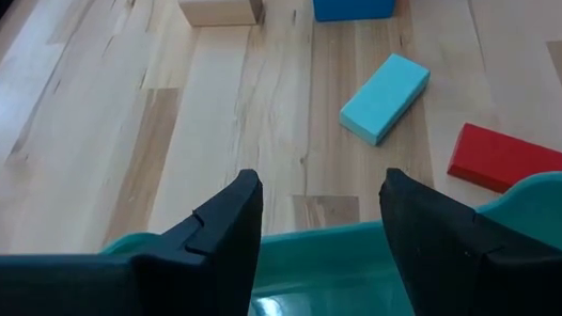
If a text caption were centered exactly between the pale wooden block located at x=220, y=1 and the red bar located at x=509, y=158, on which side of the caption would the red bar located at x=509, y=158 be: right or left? right
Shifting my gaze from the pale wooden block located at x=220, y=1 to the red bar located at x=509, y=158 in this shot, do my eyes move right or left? right
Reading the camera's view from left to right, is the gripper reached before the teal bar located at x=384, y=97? yes
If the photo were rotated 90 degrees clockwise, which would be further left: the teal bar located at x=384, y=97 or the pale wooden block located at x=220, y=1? the teal bar
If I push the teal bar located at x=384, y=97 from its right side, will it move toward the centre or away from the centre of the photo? toward the centre
